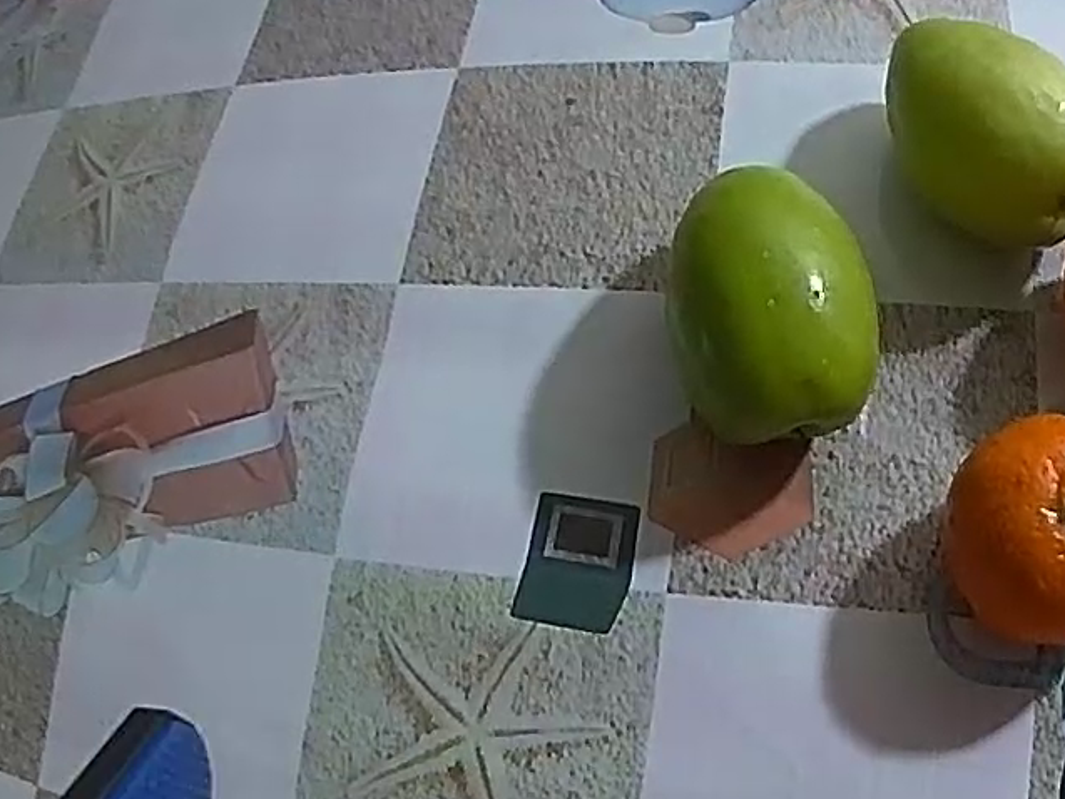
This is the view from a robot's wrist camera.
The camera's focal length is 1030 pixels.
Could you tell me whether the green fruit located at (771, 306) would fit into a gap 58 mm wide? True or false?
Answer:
True
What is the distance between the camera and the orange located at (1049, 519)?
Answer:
149 mm
